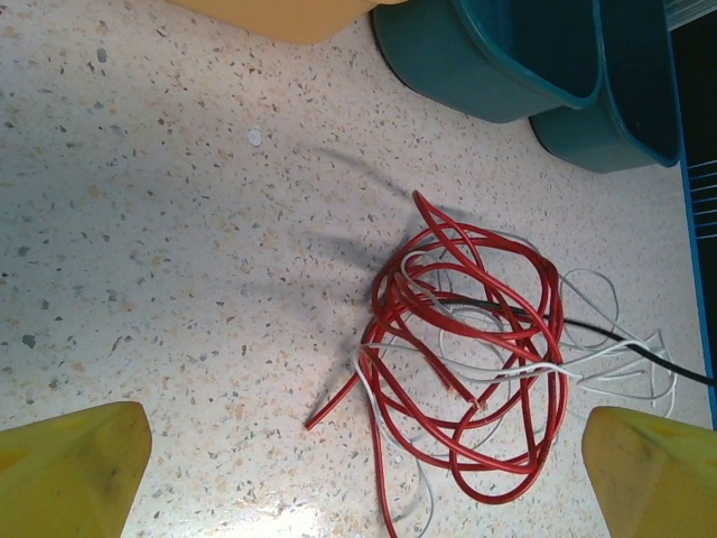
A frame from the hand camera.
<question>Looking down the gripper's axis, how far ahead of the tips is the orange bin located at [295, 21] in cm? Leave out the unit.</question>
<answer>14.5</answer>
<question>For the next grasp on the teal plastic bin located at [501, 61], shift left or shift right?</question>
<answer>right</answer>
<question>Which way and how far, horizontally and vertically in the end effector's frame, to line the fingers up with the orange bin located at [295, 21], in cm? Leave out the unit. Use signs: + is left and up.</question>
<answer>(3.1, 8.3)</answer>
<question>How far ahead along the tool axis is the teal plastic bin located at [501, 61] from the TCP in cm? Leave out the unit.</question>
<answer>16.9</answer>
